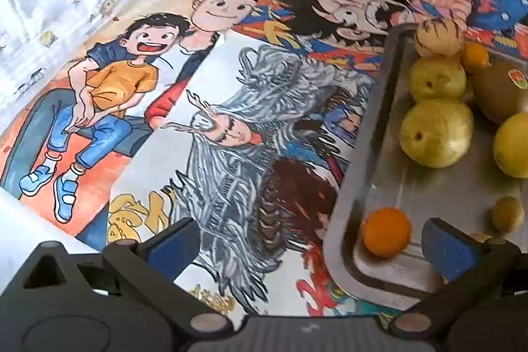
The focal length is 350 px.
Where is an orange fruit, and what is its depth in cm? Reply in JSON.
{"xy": [384, 231], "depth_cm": 21.6}
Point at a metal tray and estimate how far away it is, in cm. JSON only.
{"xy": [461, 193], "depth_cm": 25.8}
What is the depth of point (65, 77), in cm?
29.0
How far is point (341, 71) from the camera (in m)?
0.325
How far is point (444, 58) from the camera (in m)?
0.275
